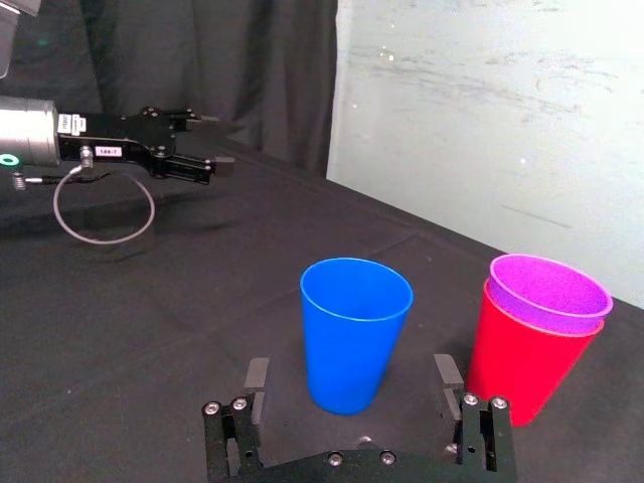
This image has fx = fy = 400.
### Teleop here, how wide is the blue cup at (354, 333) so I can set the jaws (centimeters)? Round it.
My estimate is 6 centimeters.

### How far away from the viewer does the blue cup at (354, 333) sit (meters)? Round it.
It's roughly 0.21 meters from the lens.

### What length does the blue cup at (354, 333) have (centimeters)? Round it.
Looks like 9 centimeters.

